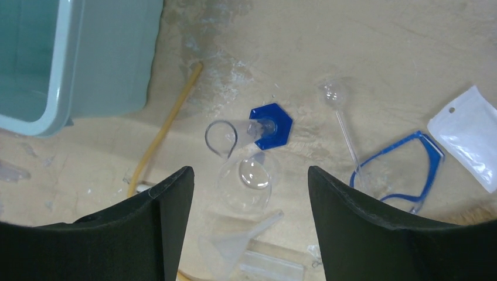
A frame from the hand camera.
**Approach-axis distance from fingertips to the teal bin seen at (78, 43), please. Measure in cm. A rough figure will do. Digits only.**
10

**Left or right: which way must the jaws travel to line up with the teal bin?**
left

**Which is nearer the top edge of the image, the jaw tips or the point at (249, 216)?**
The jaw tips

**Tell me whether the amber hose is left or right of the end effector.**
left

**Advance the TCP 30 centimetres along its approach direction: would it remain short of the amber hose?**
No

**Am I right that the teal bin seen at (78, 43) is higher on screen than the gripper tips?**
Yes

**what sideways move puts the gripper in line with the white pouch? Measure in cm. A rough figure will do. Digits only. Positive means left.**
-22

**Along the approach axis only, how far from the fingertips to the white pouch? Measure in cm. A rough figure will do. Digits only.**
10

